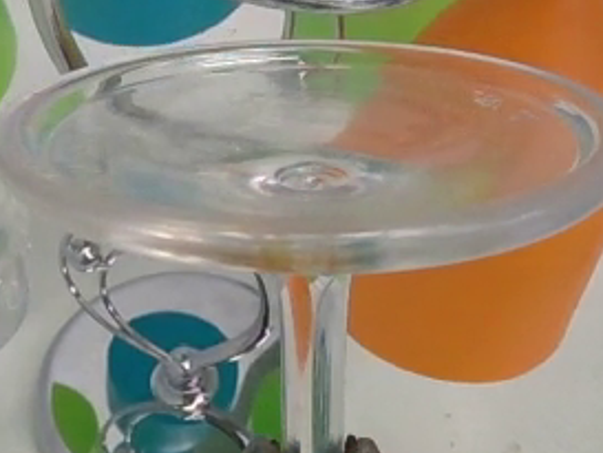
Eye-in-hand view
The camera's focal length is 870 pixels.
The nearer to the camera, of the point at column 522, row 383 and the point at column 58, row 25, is the point at column 58, row 25.
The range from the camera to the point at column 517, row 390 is 18.2 in.
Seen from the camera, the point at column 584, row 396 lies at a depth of 18.3 in.
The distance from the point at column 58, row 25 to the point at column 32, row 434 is 9.1 in.
